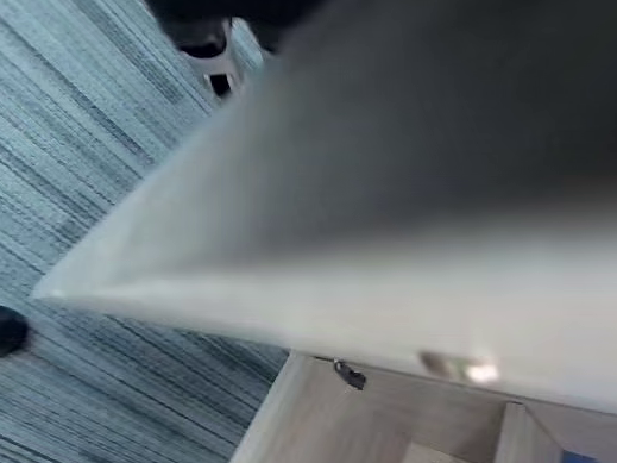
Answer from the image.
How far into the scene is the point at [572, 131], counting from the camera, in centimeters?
approximately 7.8 centimeters
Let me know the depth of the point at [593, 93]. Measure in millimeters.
approximately 77 millimeters
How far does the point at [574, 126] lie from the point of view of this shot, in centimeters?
approximately 7.8 centimeters
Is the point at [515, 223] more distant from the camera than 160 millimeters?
no
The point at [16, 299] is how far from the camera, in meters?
approximately 0.512 meters
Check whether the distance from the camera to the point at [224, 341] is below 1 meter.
yes
